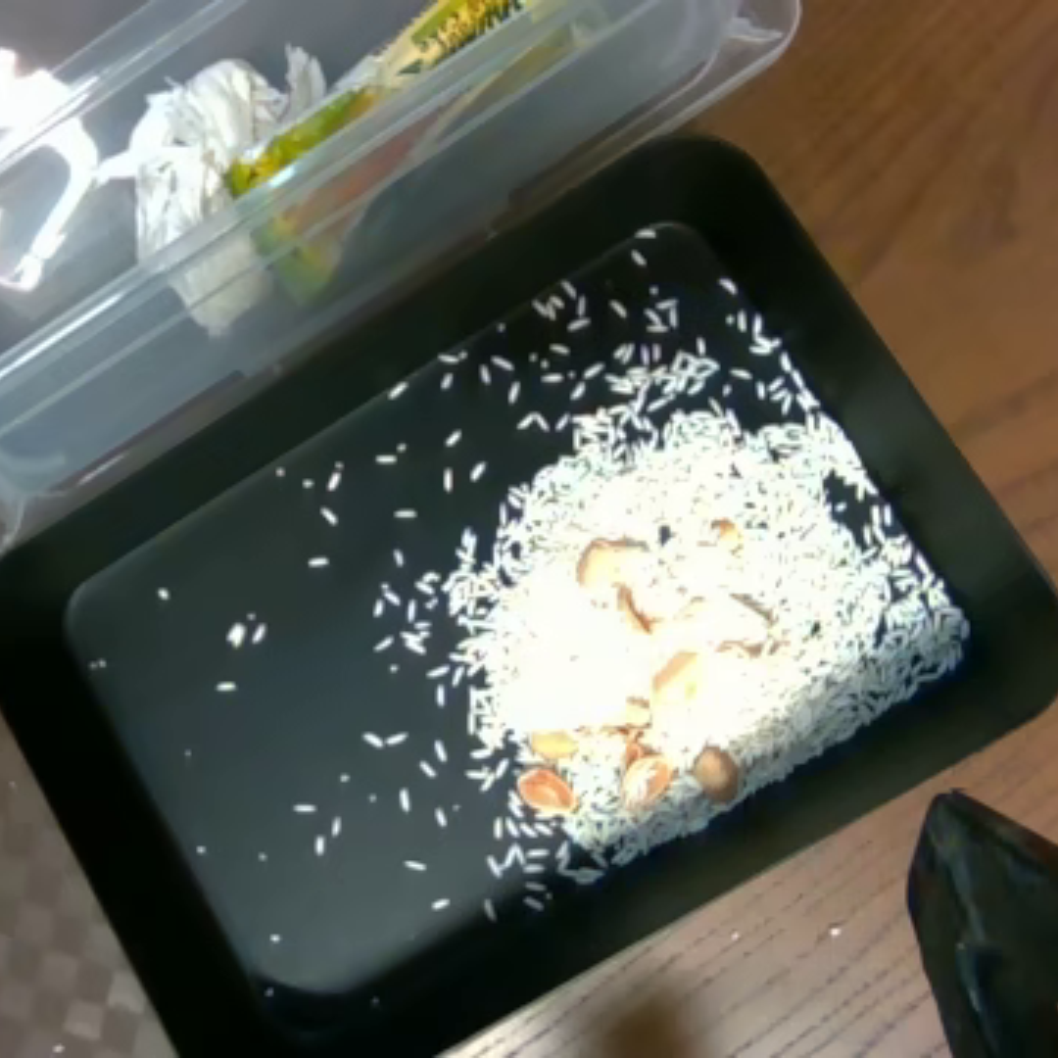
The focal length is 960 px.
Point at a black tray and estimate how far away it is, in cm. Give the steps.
Pixel: (160, 753)
Edge pixels: (91, 880), (910, 388)
Size in pixels = √((910 − 91)² + (880 − 388)²) = 955 px
Physical size ≈ 28.2 cm
Depth = focal length × physical size ÷ size in pixels = 960 × 28.2 ÷ 955 = 28.3 cm
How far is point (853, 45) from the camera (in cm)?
30.5
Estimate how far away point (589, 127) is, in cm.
30.3
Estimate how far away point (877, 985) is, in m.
0.28
